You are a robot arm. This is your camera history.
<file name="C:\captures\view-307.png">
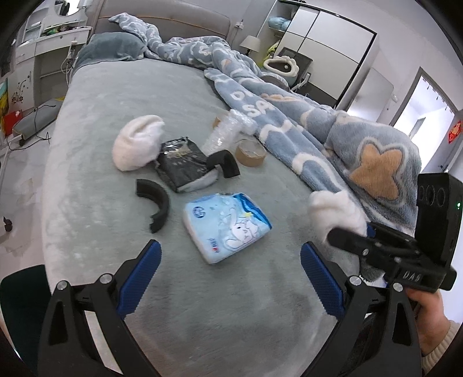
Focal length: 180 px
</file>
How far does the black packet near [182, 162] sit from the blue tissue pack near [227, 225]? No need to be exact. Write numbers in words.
nine centimetres
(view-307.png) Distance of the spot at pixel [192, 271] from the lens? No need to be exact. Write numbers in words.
thirteen centimetres
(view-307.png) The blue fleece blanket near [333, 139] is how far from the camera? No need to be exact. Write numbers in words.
twenty-eight centimetres
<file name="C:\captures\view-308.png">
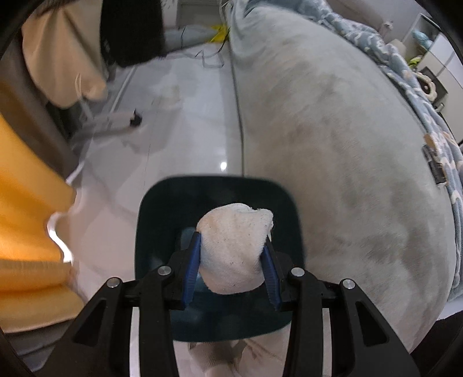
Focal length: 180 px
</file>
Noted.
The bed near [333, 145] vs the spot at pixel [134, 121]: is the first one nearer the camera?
yep
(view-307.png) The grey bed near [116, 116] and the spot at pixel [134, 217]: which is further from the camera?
the grey bed near [116, 116]
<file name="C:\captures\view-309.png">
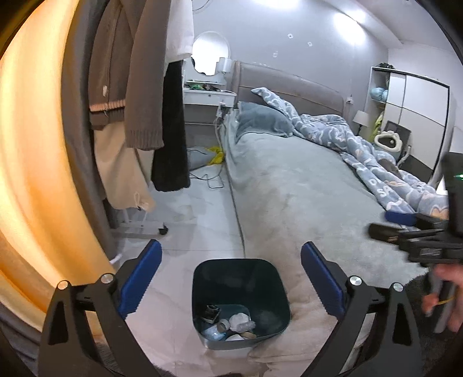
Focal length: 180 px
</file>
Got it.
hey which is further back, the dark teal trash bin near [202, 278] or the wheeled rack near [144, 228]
the wheeled rack
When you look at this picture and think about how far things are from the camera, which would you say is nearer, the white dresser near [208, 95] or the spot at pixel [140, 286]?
the spot at pixel [140, 286]
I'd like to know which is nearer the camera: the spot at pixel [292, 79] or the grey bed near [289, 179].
the grey bed near [289, 179]
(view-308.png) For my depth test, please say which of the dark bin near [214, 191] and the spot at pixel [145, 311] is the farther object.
the dark bin near [214, 191]
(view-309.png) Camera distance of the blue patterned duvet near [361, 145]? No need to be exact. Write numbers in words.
eighty-one centimetres
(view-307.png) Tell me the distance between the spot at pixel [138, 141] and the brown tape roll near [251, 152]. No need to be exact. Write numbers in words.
sixteen centimetres
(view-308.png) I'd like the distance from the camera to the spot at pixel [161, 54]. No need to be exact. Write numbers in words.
thirty-three centimetres
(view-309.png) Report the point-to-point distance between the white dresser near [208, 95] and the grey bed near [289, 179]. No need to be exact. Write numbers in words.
one hundred thirty-four centimetres
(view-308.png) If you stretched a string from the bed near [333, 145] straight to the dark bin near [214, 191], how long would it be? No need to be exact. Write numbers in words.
eighteen centimetres
